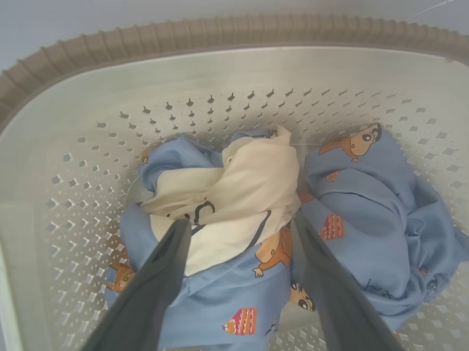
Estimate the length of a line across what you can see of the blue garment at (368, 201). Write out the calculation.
Physical span ≈ 12.5 cm
Edges: (326, 145), (438, 292)
Apparent span = sqrt((438 - 326)^2 + (292 - 145)^2) = 185 px
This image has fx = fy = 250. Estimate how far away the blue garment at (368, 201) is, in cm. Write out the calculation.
Distance from the camera = focal length * physical span / apparent span = 250 * 12.5 / 185 = 16.9 cm
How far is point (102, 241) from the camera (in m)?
0.151
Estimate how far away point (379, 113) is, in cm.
16.3
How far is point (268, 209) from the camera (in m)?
0.154
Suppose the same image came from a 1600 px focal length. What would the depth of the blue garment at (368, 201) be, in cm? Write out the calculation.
Distance from the camera = focal length * physical span / apparent span = 1600 * 12.5 / 185 = 108.1 cm
